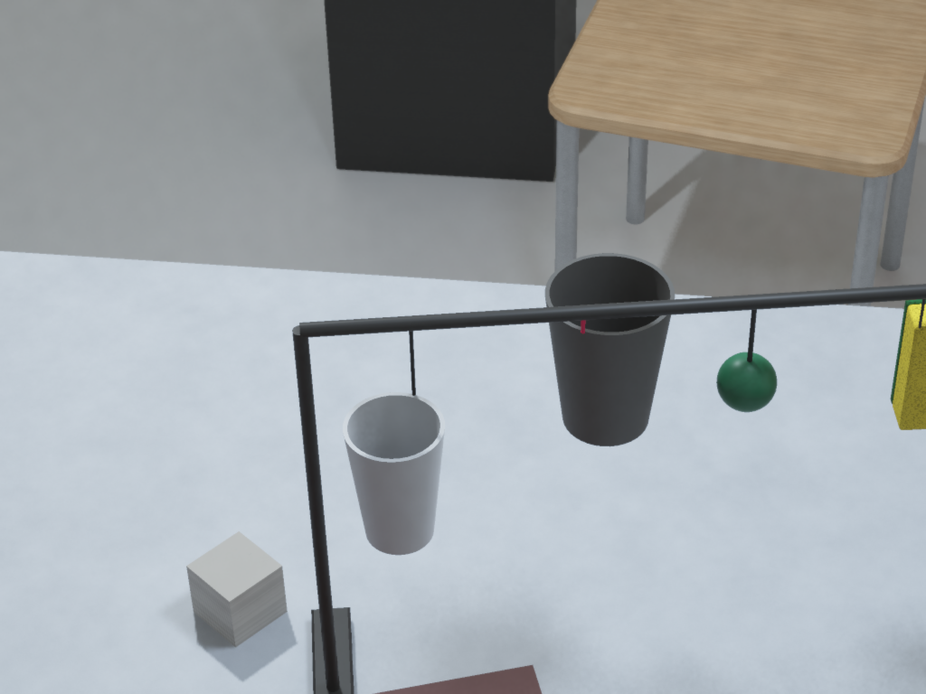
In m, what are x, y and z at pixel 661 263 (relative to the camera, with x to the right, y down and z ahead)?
(0.288, -0.121, 3.036)

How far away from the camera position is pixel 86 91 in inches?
134.08

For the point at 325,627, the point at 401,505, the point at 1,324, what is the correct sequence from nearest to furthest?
1. the point at 401,505
2. the point at 325,627
3. the point at 1,324

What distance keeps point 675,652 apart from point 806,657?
99 millimetres

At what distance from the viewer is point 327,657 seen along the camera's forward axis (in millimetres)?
1518

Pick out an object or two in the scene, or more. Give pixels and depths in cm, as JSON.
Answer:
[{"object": "cup", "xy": [400, 482], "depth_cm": 133.0}]

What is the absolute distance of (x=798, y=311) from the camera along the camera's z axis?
188.7 cm

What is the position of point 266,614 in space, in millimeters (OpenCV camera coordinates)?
(-151, 206, 1606)

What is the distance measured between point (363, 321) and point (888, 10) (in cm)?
155.2

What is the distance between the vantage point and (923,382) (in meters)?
1.387

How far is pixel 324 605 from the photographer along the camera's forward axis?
1.482 meters

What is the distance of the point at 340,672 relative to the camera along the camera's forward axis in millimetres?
1558

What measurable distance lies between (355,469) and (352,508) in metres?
0.373

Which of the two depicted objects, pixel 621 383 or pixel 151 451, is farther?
pixel 151 451

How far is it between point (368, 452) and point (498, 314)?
0.137 metres

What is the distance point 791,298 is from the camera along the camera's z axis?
1329 mm

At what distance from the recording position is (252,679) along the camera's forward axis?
1.573m

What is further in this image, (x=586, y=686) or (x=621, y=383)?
(x=586, y=686)
